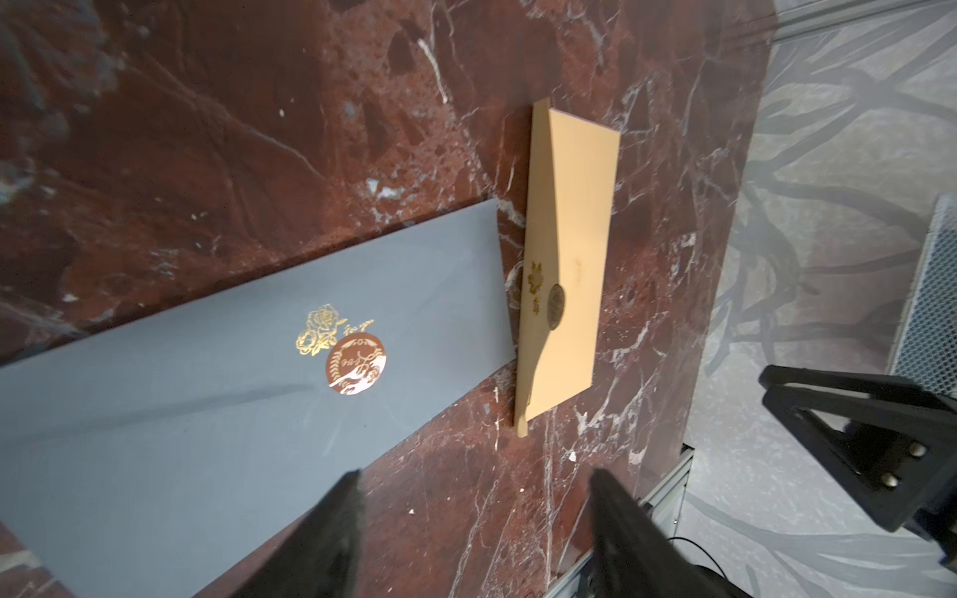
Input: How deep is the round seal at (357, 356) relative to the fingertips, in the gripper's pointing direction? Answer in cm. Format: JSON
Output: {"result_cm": 7.5}
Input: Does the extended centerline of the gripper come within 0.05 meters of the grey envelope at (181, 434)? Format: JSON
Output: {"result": false}
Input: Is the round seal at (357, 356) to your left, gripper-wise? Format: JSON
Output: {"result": true}
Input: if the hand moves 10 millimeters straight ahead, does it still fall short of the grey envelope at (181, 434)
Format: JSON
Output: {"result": true}
